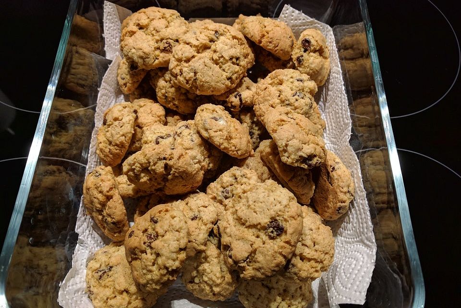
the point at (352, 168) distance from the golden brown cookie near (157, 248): 16 centimetres
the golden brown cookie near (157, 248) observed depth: 30 centimetres
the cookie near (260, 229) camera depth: 31 centimetres
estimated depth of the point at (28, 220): 33 centimetres
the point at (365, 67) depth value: 38 centimetres
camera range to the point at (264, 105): 36 centimetres
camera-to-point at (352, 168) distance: 36 centimetres
